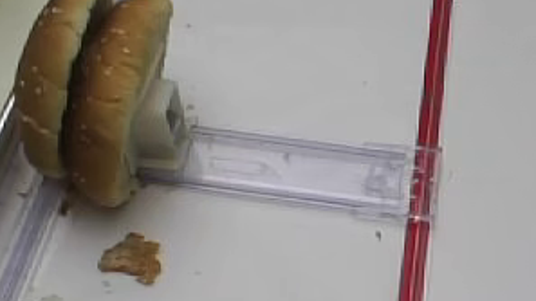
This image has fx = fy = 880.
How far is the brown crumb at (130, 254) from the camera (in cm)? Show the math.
True span ≈ 2.3 cm
Endpoints: (108, 248), (160, 264)
Span in the image = √((160 − 108)² + (264 − 248)²) = 54 px
Depth = focal length × true span / span in the image = 880 × 2.3 / 54 = 37.5 cm
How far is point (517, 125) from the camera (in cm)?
42.6
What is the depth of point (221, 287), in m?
0.369
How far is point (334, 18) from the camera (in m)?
0.460
